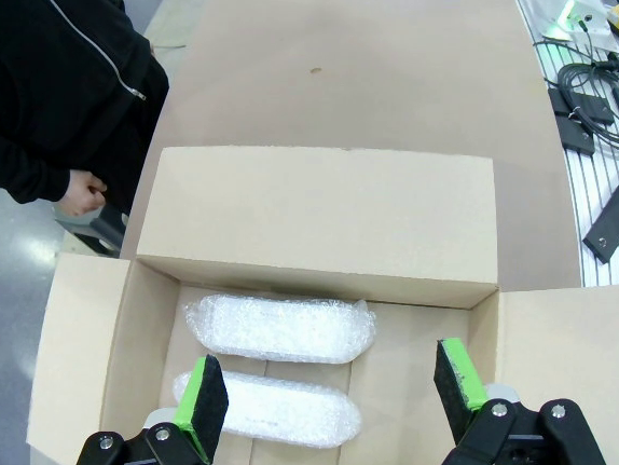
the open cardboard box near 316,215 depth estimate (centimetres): 35
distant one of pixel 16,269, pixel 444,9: pixel 16,269
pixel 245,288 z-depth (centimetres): 43
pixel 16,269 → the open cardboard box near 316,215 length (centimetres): 201
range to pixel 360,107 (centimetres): 52
